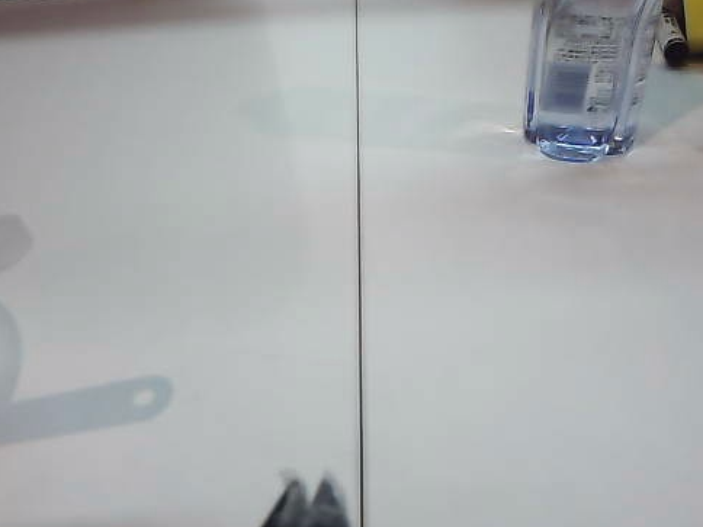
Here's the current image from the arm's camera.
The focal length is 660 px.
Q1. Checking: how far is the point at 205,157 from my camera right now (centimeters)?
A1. Depth: 39.3 cm.

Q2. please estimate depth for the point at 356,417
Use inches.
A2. The point at 356,417 sits about 9.6 in away.

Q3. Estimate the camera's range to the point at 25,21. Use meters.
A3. It's 0.603 m away.

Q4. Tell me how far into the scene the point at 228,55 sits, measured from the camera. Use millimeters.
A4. Depth: 506 mm.

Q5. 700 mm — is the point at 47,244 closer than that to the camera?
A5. Yes.

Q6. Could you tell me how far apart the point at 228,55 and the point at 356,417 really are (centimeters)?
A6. Approximately 35.3 cm.

